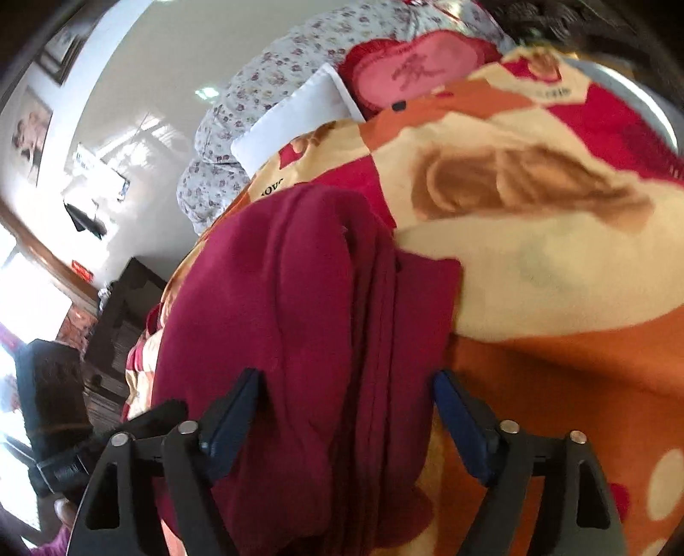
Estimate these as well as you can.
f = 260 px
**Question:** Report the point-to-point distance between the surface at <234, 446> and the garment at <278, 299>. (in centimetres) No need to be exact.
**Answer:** about 7 cm

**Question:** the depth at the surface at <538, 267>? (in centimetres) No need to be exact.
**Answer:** about 11 cm

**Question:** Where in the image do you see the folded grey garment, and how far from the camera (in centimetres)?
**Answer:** can't see any folded grey garment

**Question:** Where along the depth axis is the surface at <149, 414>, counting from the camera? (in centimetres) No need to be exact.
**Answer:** about 11 cm

